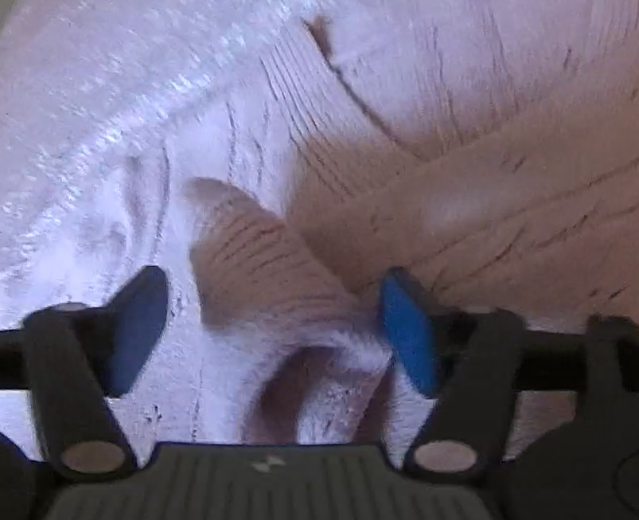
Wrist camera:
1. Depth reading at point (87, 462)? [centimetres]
about 5.9 cm
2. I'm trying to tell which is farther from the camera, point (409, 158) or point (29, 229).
point (29, 229)
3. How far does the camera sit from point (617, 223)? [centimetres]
about 15.6 cm
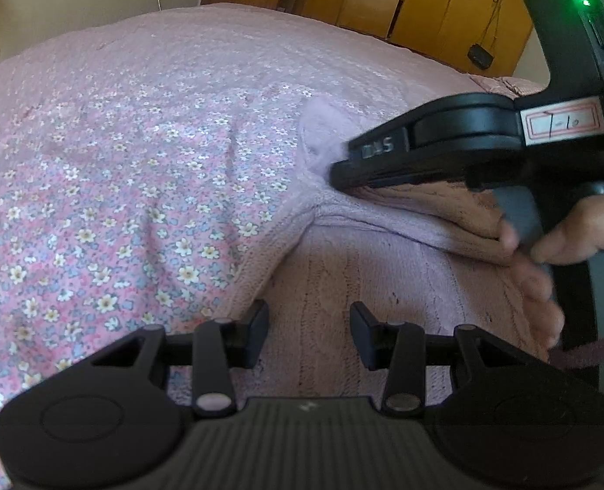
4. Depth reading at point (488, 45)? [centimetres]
about 222.4 cm
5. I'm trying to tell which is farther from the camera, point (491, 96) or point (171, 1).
point (171, 1)
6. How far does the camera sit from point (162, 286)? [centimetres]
about 15.4 cm
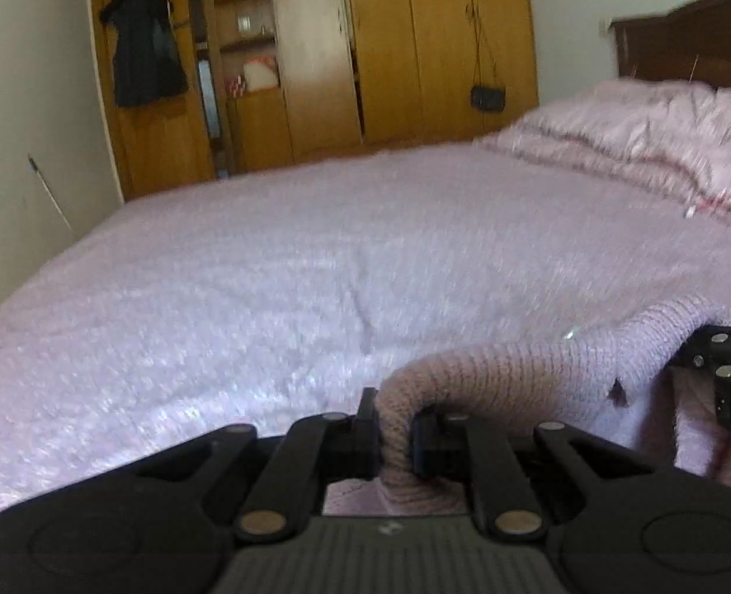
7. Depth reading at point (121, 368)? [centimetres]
about 42.8 cm
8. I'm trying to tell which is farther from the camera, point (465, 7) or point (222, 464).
point (465, 7)
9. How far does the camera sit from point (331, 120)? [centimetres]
about 269.1 cm
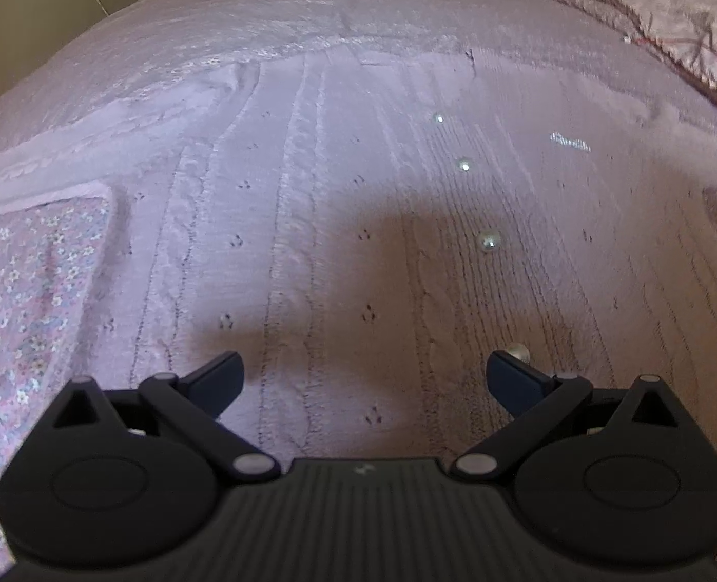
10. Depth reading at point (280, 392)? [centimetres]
about 17.1 cm
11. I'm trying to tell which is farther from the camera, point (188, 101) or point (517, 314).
point (188, 101)
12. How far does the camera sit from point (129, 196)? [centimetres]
about 24.7 cm
